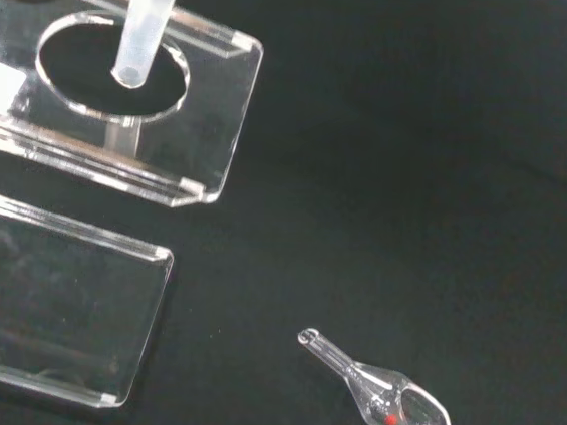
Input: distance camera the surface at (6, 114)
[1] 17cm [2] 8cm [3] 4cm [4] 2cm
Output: 1
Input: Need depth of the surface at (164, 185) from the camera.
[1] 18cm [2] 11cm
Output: 1
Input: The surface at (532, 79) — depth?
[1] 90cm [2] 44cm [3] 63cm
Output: 3
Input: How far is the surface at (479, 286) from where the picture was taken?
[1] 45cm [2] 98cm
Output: 1
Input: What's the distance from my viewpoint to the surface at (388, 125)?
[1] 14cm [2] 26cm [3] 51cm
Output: 3
